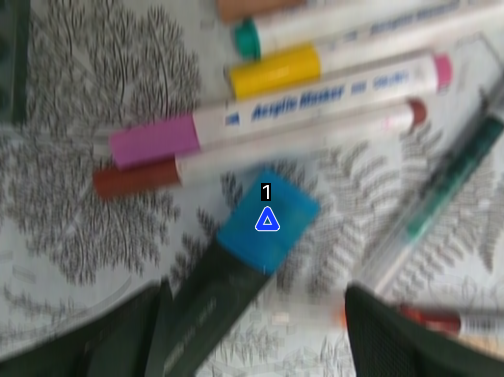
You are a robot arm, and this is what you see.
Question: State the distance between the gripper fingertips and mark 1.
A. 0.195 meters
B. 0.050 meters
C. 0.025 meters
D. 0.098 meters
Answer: C

